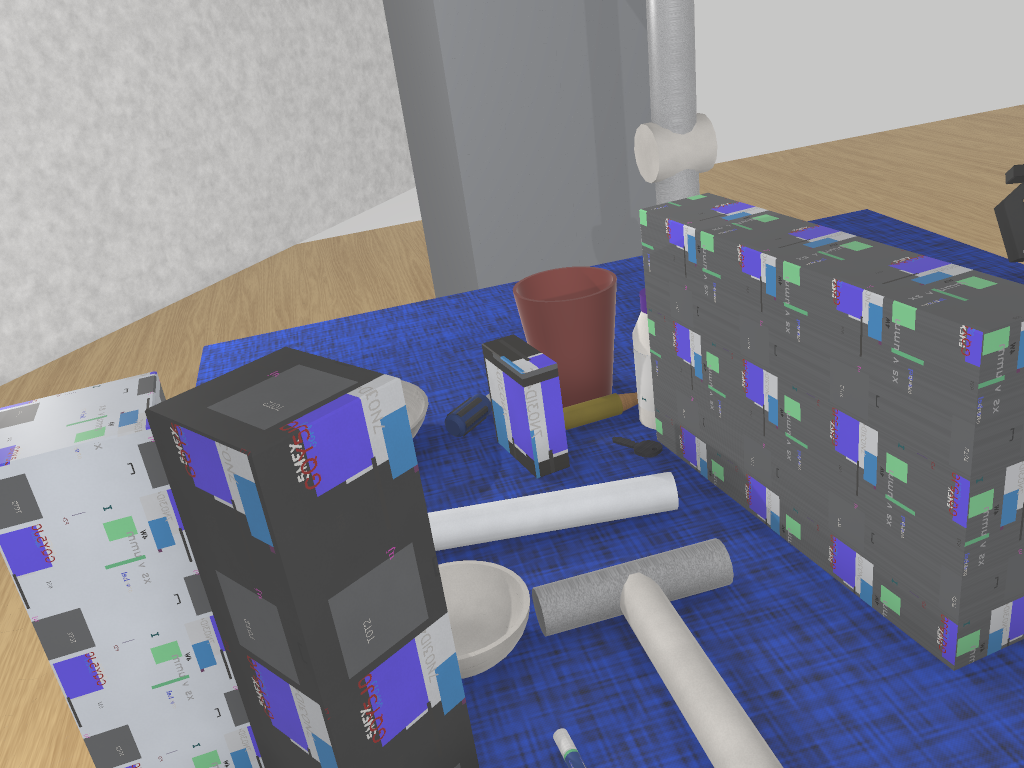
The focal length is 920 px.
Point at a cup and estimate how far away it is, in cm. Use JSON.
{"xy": [572, 326], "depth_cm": 71.1}
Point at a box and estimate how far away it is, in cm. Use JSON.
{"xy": [850, 408], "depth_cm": 46.2}
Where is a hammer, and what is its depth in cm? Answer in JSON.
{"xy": [666, 638], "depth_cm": 45.6}
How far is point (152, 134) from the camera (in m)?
4.064
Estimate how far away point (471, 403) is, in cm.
74.1
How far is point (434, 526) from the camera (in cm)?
58.1
